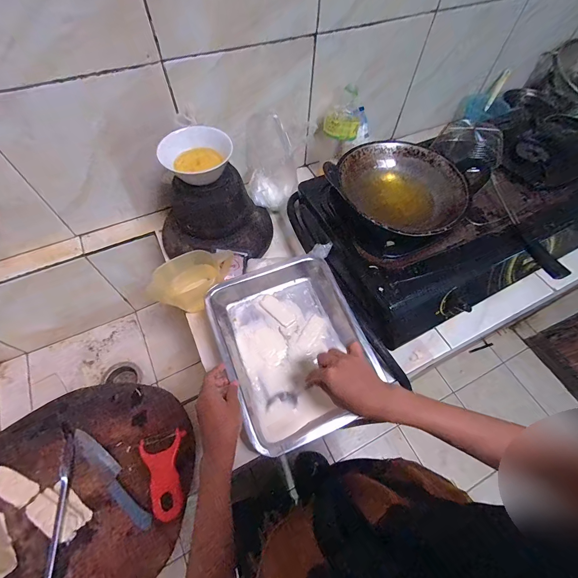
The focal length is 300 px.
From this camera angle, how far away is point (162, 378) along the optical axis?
31.63 inches

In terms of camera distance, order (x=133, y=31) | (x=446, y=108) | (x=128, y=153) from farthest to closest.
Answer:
(x=446, y=108), (x=128, y=153), (x=133, y=31)

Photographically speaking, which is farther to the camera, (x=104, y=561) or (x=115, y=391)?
(x=115, y=391)

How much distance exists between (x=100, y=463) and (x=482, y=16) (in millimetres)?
1212

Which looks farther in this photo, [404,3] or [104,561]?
[404,3]

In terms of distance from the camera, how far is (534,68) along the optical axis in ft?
2.887

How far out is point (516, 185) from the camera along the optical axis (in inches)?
24.69

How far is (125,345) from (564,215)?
110.1cm

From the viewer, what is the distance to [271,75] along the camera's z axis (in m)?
0.601

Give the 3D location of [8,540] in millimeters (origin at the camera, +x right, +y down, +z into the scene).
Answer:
(-370, 331, 394)

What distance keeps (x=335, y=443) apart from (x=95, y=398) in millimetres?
955

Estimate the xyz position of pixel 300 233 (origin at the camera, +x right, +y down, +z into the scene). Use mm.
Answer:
(24, -118, 633)

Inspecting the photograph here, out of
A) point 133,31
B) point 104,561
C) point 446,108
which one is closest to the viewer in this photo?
point 104,561

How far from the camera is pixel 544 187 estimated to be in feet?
2.032

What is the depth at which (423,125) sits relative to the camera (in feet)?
3.055

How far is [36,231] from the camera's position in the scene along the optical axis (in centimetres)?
62.7

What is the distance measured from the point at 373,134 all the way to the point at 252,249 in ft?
1.886

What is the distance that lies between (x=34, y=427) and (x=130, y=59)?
602 millimetres

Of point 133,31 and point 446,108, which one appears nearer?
point 133,31

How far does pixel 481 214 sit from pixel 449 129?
245 millimetres

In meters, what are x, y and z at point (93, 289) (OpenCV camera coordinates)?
(-0.496, 0.002, 0.755)

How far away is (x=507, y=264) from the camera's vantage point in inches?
22.34

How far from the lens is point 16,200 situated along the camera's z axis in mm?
569
